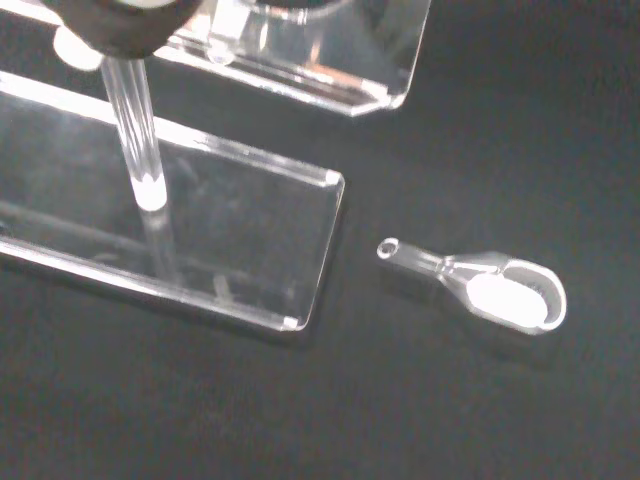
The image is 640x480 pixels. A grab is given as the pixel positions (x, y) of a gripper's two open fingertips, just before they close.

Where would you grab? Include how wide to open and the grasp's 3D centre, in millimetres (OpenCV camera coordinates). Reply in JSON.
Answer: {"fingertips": [[490, 345], [508, 239]], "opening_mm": 66, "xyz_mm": [99, 28, 344]}

